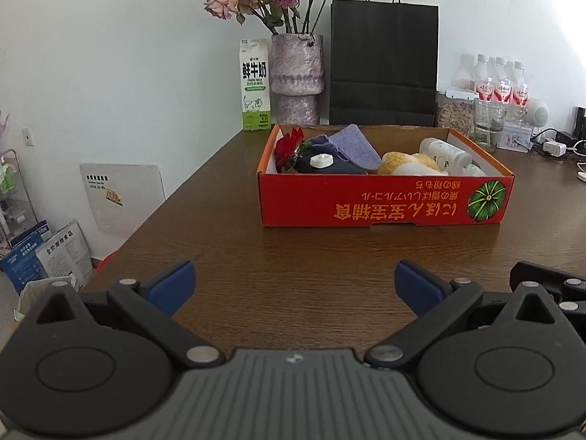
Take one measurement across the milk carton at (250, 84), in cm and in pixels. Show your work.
Real span ≈ 7.3 cm
Endpoints: (240, 85), (269, 84)
Span in the image = √((269 − 240)² + (85 − 84)²) = 29 px
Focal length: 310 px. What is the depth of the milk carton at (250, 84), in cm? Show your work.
Distance from the camera = focal length × real span / span in the image = 310 × 7.3 / 29 = 78.0 cm
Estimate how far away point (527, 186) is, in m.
0.47
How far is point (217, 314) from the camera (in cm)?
25.5
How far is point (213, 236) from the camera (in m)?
0.37
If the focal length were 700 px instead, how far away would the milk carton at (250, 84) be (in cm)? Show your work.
Distance from the camera = focal length × real span / span in the image = 700 × 7.3 / 29 = 176.2 cm
